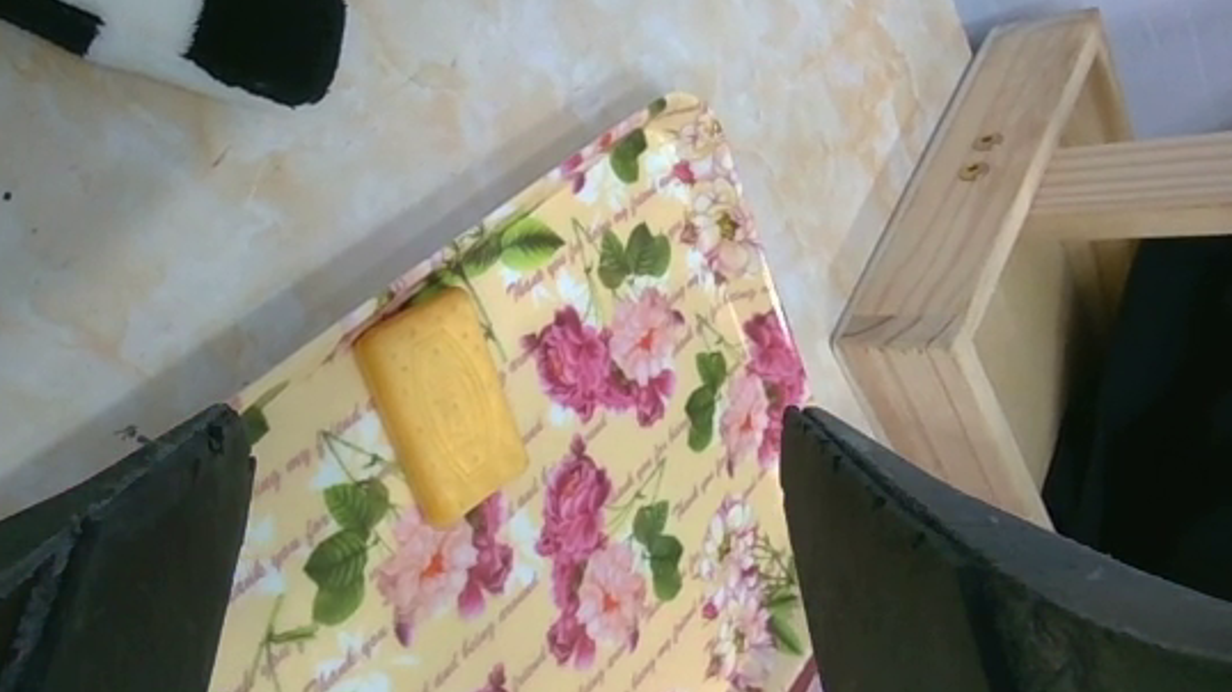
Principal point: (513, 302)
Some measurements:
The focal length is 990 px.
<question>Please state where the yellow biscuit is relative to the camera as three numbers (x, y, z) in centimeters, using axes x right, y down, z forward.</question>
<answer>(-1.9, 2.5, 25.7)</answer>
